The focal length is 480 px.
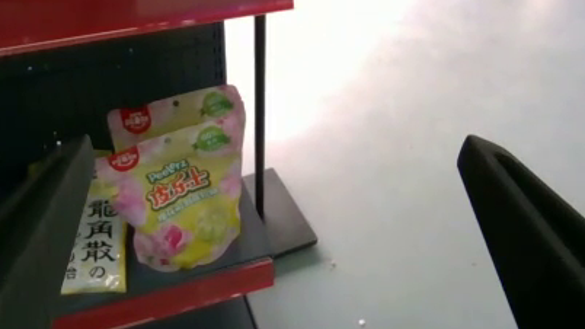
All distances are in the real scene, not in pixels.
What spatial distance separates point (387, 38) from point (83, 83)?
1.695 m

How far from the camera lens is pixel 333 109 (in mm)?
1831

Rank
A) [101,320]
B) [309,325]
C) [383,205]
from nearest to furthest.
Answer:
[101,320] → [309,325] → [383,205]

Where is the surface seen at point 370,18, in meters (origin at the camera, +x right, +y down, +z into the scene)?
(0.355, -0.673, 2.276)

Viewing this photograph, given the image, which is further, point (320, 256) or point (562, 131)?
point (562, 131)

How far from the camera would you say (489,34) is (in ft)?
7.473

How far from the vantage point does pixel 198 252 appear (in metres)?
0.637

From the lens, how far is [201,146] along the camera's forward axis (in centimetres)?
55.7

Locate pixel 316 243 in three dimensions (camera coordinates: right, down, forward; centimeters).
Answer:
(6.6, 22.7, 137.0)

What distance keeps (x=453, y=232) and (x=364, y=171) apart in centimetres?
33.0

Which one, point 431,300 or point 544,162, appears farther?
point 544,162

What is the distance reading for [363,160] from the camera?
1671 millimetres

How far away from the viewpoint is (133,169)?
1.753 feet

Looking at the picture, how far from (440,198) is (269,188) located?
0.559 metres

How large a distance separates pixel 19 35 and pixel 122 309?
1.365 feet

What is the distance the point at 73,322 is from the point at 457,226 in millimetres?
1230

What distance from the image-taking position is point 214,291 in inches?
25.94

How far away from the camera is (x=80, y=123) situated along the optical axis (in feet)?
2.462

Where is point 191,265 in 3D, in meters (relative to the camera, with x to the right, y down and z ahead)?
(-0.138, 0.140, 0.644)

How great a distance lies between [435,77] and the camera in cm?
202.7

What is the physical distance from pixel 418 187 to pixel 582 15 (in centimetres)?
152.9

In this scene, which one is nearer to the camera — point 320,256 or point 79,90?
point 79,90

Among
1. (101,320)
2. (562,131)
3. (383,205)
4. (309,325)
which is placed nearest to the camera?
(101,320)
